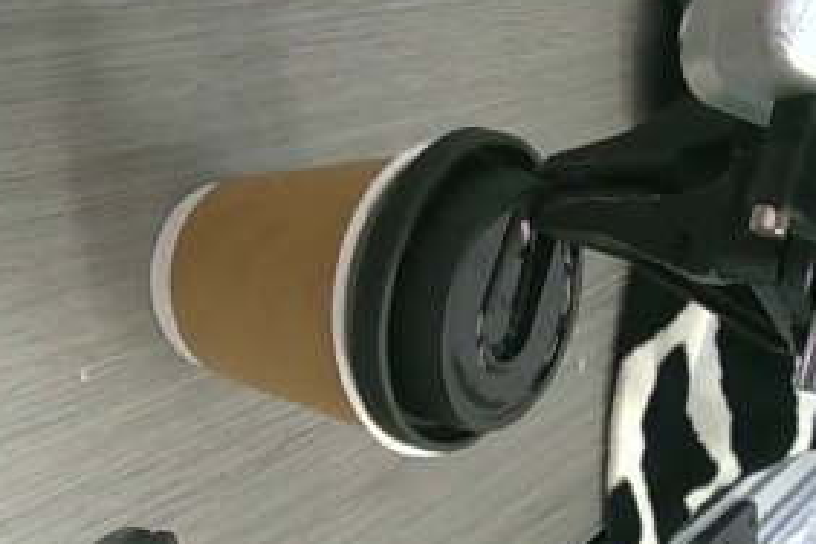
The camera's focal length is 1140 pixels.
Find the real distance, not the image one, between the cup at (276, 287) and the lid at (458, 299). 54 millimetres
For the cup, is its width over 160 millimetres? No
